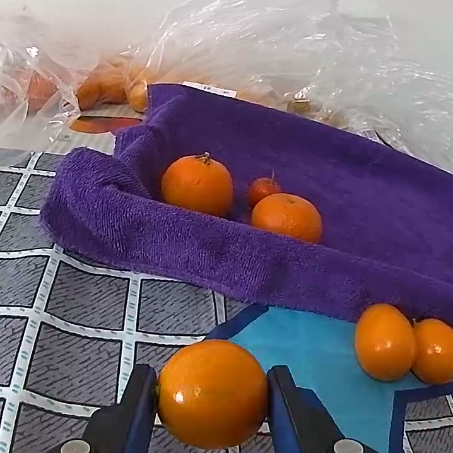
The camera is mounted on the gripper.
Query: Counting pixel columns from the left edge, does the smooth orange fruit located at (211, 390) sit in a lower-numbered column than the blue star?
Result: Yes
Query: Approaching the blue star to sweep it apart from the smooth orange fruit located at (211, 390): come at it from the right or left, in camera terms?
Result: Left
